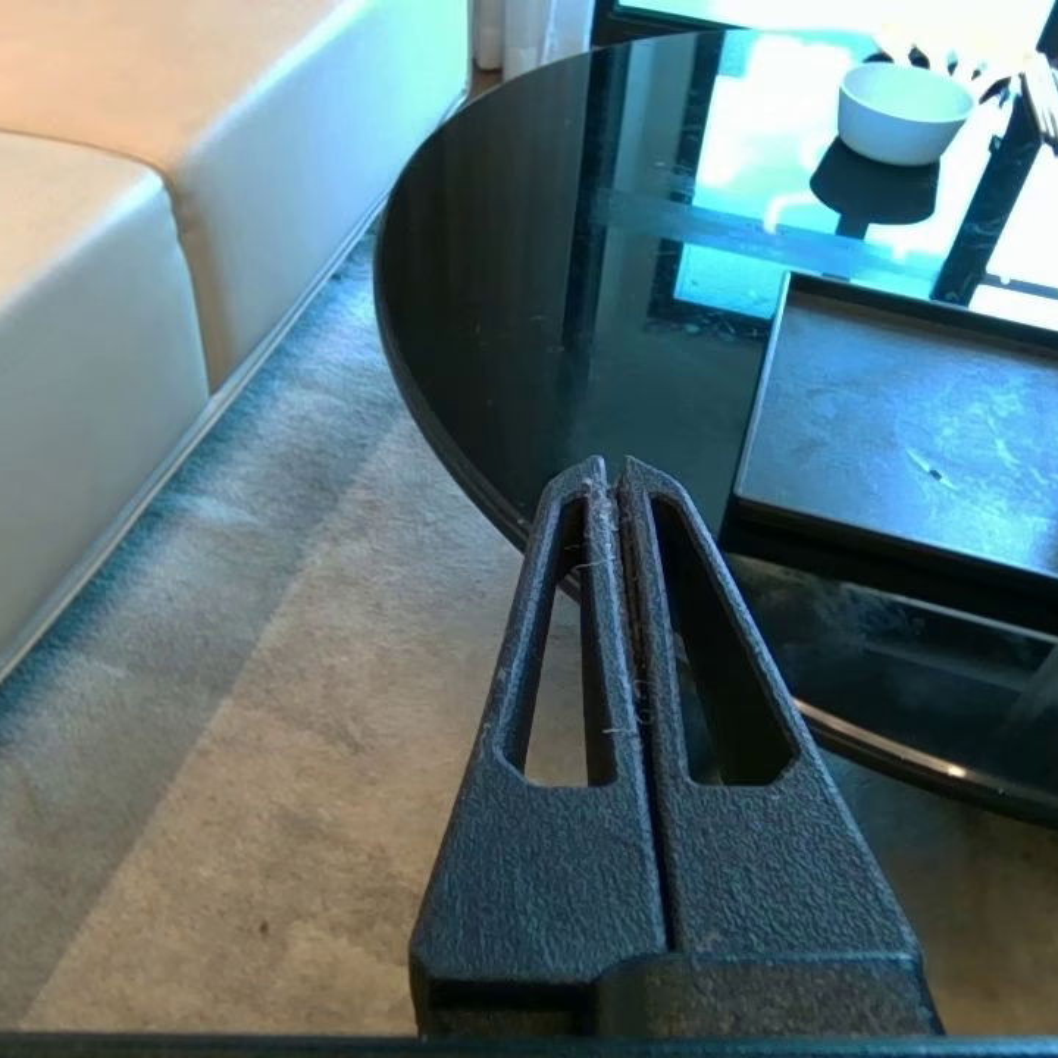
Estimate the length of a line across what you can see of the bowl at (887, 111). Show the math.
Real size ≈ 10.6 cm
Edges: (838, 101), (960, 128)
Apparent size = sqrt((960 - 838)^2 + (128 - 101)^2) = 125 px
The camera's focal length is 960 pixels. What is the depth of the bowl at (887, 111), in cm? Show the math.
Distance from the camera = focal length * real size / apparent size = 960 * 10.6 / 125 = 81.4 cm
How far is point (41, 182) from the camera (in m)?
0.780
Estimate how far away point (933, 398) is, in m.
0.602
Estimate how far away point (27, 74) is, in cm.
92.2
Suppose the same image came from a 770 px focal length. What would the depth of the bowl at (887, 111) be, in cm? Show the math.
Distance from the camera = focal length * real size / apparent size = 770 * 10.6 / 125 = 65.3 cm
